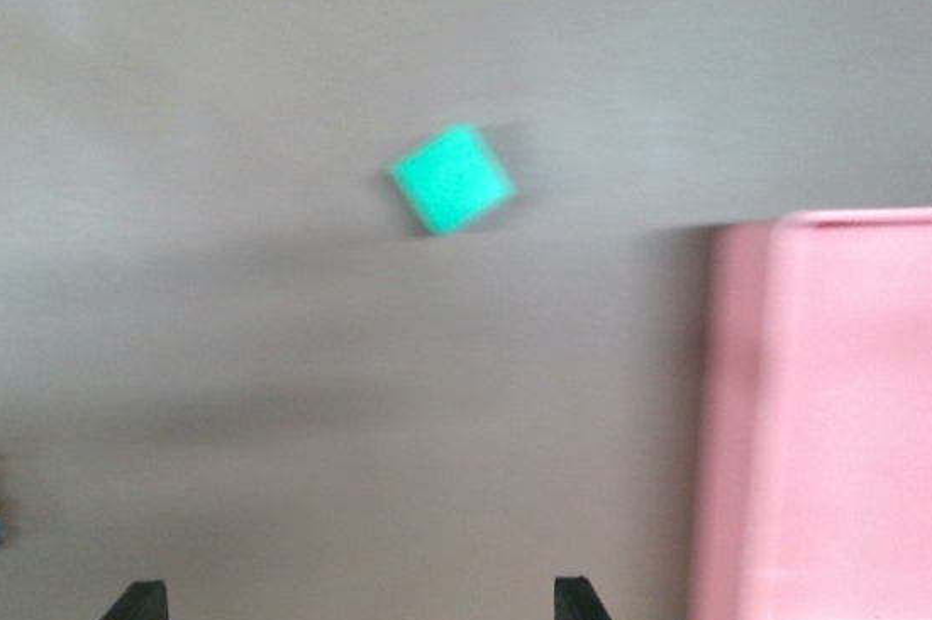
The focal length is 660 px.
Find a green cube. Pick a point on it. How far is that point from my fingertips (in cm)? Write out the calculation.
Where the fingertips would meet: pixel (362, 588), depth ≈ 16.4 cm
Green cube: pixel (453, 178), depth ≈ 37.8 cm
Ahead = object depth - fingertip depth = 37.8 - 16.4 = 21.4 cm
Right of the fingertips ≈ 3.8 cm
Down from the fingertips ≈ -15.8 cm
Distance = √(ahead² + right² + down²) = √(21.4² + 3.8² + (-15.8)²) = 26.9 cm
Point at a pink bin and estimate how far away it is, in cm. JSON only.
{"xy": [817, 568], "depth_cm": 47.2}
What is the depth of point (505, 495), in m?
0.476
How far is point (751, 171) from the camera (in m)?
0.412
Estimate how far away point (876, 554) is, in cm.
46.6
